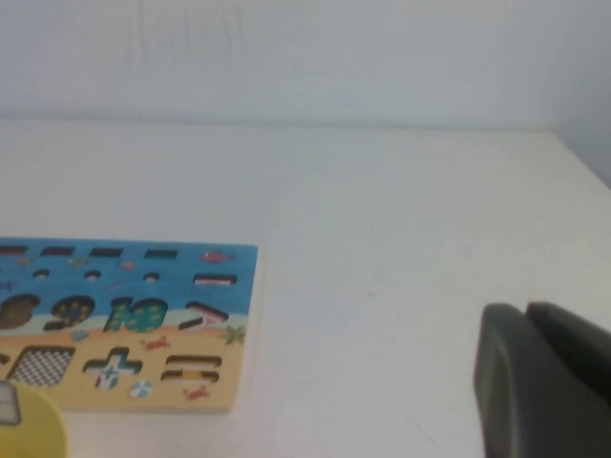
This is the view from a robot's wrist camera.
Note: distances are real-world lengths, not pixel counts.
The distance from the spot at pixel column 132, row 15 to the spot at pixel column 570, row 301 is 57 centimetres.
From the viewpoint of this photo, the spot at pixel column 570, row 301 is 44 centimetres away.
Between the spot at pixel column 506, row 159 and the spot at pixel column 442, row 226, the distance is 20 centimetres.
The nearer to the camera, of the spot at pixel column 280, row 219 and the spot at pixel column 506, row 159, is the spot at pixel column 280, row 219.
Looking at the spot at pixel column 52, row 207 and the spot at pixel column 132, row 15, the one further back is the spot at pixel column 132, row 15.
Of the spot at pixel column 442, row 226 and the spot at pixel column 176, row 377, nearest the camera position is the spot at pixel column 176, row 377.
